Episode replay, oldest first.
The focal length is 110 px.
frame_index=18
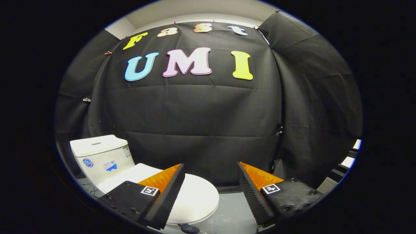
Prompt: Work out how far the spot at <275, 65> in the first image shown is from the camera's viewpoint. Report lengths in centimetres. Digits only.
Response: 67.8

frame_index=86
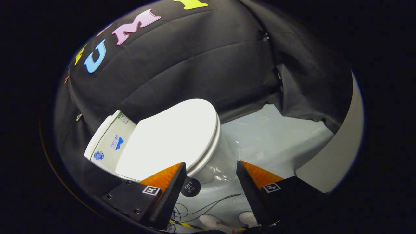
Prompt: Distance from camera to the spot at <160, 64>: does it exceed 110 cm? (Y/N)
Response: N.

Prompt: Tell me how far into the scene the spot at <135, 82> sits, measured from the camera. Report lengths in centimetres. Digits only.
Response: 54.0

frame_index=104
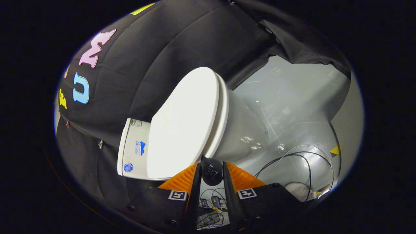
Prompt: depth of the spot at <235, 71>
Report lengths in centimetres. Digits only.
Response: 69.4

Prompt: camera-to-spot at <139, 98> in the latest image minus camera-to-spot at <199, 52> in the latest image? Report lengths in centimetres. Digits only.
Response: 12.0

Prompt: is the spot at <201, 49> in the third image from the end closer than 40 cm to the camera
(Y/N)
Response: N.

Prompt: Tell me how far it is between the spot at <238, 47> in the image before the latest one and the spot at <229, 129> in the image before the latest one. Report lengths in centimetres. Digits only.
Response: 68.5

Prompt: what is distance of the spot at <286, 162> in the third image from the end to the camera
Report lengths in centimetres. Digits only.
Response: 64.0

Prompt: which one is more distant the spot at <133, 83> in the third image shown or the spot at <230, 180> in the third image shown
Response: spot at <133, 83> in the third image shown

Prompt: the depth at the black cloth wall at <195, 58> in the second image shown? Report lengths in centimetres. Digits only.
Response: 52.8

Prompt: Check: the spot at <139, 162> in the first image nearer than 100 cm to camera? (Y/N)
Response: Y.

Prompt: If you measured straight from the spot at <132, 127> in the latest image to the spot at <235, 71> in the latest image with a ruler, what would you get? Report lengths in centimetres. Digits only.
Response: 78.7

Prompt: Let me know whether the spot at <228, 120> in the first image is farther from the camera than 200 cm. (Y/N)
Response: N.

